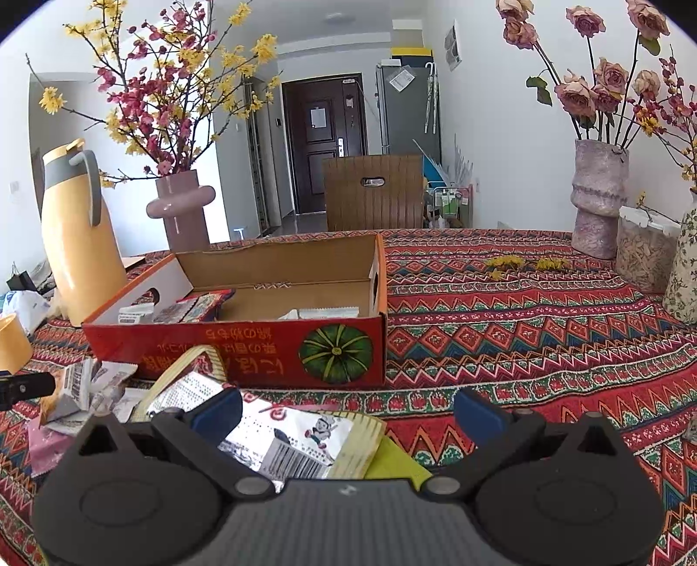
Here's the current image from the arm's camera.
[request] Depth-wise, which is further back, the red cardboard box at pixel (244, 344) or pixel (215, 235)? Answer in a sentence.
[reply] Measured from the camera, the farther of the red cardboard box at pixel (244, 344) and pixel (215, 235) is pixel (215, 235).
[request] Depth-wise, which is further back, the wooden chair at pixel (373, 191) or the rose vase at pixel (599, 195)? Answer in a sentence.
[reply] Measured from the camera, the farther of the wooden chair at pixel (373, 191) and the rose vase at pixel (599, 195) is the wooden chair.
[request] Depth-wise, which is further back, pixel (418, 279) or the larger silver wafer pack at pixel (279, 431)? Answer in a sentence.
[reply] Measured from the camera, the farther of pixel (418, 279) and the larger silver wafer pack at pixel (279, 431) is pixel (418, 279).
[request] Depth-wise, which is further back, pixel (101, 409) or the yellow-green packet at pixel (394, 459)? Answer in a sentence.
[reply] Measured from the camera, the farther of pixel (101, 409) and the yellow-green packet at pixel (394, 459) is pixel (101, 409).
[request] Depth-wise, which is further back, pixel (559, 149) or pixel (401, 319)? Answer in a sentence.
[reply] Measured from the camera, the farther of pixel (559, 149) and pixel (401, 319) is pixel (559, 149).
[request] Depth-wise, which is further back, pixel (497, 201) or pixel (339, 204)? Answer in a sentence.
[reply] Measured from the camera, the farther of pixel (497, 201) and pixel (339, 204) is pixel (497, 201).
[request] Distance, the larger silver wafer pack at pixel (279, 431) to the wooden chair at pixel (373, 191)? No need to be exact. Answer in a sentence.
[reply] From the larger silver wafer pack at pixel (279, 431) to the wooden chair at pixel (373, 191) it is 46 in.
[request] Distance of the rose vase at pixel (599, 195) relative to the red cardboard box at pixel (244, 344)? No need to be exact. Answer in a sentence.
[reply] Going straight from the red cardboard box at pixel (244, 344) to the rose vase at pixel (599, 195) covers 26 in.
